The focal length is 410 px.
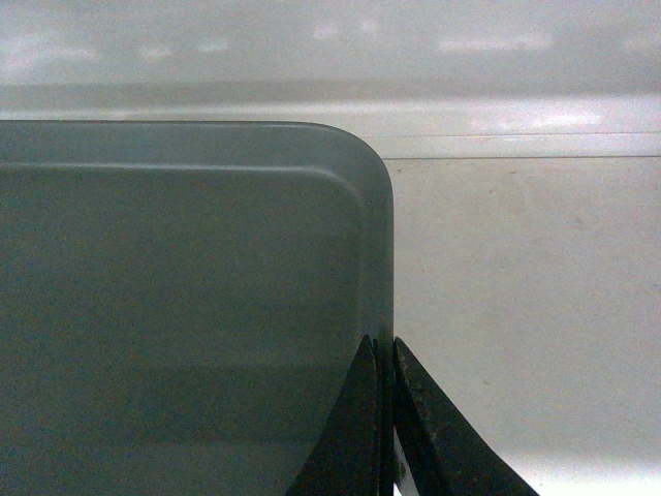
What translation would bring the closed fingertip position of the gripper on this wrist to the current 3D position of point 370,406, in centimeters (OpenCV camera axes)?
(-0.3, 0.4, -2.7)

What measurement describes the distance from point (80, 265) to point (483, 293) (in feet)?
0.580

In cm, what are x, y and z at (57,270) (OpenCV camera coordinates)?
(-9.0, 0.4, 13.1)

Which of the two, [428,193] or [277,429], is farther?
[428,193]

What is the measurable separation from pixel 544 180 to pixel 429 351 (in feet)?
0.540

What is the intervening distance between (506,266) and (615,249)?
68 millimetres

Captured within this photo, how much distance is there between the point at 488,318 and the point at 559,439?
59 millimetres

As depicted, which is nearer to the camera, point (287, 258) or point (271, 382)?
point (271, 382)

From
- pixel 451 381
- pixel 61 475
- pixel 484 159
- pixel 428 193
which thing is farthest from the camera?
pixel 484 159

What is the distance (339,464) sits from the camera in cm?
6.2

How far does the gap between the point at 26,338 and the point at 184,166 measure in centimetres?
7.2

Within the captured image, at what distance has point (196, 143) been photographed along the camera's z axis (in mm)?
139

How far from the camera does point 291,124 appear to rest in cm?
13.2

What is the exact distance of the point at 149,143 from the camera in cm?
14.0

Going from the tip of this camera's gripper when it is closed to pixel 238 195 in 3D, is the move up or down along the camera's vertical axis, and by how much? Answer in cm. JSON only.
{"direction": "up", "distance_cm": 4.5}

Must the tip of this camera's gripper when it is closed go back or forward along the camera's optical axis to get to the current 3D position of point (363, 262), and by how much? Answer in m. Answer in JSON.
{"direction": "forward", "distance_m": 0.027}

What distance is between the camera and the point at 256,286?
4.92 inches

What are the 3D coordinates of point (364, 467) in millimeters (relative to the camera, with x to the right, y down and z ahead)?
(4, 32, 62)

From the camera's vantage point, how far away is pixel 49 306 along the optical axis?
0.402 ft

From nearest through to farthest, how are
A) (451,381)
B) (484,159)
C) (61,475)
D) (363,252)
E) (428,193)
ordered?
(61,475) < (363,252) < (451,381) < (428,193) < (484,159)

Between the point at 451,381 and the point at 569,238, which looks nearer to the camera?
the point at 451,381

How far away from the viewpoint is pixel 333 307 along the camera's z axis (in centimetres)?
12.3

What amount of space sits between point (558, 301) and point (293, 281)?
159 mm

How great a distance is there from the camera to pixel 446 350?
0.178m

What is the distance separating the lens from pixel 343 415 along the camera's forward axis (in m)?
0.072

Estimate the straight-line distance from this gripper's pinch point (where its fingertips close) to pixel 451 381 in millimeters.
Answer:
89

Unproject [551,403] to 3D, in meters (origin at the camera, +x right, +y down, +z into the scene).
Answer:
(0.095, 0.066, 0.184)
